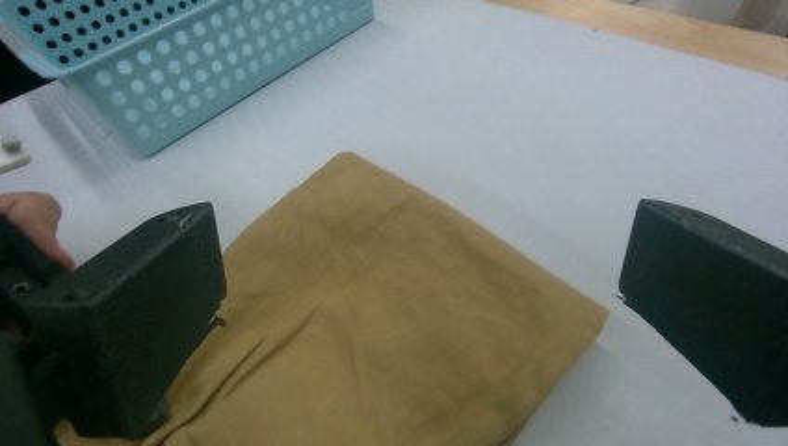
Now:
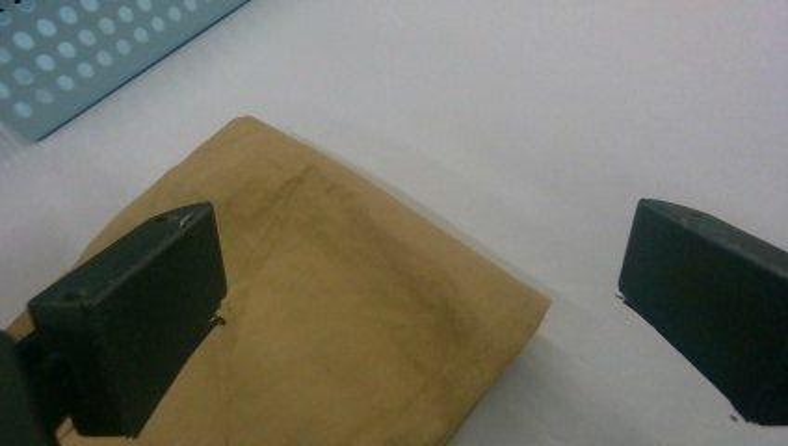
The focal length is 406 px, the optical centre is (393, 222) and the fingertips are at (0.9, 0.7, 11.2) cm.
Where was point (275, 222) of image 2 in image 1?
[381, 239]
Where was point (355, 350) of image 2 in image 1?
[460, 340]
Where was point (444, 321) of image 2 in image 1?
[531, 320]
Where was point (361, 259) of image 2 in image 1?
[459, 272]
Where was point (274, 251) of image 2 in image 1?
[380, 262]
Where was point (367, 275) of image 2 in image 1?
[465, 285]
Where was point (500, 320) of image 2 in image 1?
[575, 321]
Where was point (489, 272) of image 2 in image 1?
[563, 287]
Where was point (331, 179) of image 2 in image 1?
[430, 208]
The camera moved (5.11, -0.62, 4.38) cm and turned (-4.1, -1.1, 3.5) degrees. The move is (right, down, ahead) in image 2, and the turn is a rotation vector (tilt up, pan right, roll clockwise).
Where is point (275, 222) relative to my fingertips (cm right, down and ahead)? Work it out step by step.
Match in image 1: (381, 239)
Lens distortion: small
With the camera's turn undone = (381, 239) rotated by (4.1, 1.1, -3.5) degrees = (389, 210)
Shift in x = 389 − 275 = 114 px
Pixels from centre = 389 − 393 = -4 px
Depth = (focal length × move right − pixels from centre × move ahead) ÷ shift = (406 × 5.11 − (-4) × 4.38) ÷ 114 = (2074.66 − (-17.52)) ÷ 114 = 2092.18 ÷ 114 = 18.4 cm
Right of the camera = (x − centre x) × depth ÷ focal length = (275 − 393) × 18.4 ÷ 406 = -5.3 cm
Down from the camera = (y − centre y) × depth ÷ focal length = (222 − 222) × 18.4 ÷ 406 = 0.0 cm
Offset = (right, down, depth) − fingertips = (-5.3, 0.0, 18.4) − (0.9, 0.7, 11.2) = (-6.2, -0.7, 7.2) cm
Would the fingertips close on that exact spot? no
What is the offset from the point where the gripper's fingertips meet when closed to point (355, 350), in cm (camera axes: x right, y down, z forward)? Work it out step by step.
Match in image 1: (460, 340)
Lens distortion: small
With the camera's turn undone = (460, 340) rotated by (4.1, 1.1, -3.5) degrees = (473, 305)
Shift in x = 473 − 355 = 118 px
Pixels from centre = 473 − 393 = 80 px
Depth = (focal length × move right − pixels from centre × move ahead) ÷ shift = (406 × 5.11 − 80 × 4.38) ÷ 118 = (2074.66 − 350.4) ÷ 118 = 1724.26 ÷ 118 = 14.6 cm
Right of the camera = (x − centre x) × depth ÷ focal length = (355 − 393) × 14.6 ÷ 406 = -1.4 cm
Down from the camera = (y − centre y) × depth ÷ focal length = (350 − 222) × 14.6 ÷ 406 = 4.6 cm
Offset = (right, down, depth) − fingertips = (-1.4, 4.6, 14.6) − (0.9, 0.7, 11.2) = (-2.3, 3.9, 3.4) cm
Would the fingertips close on that exact spot? no
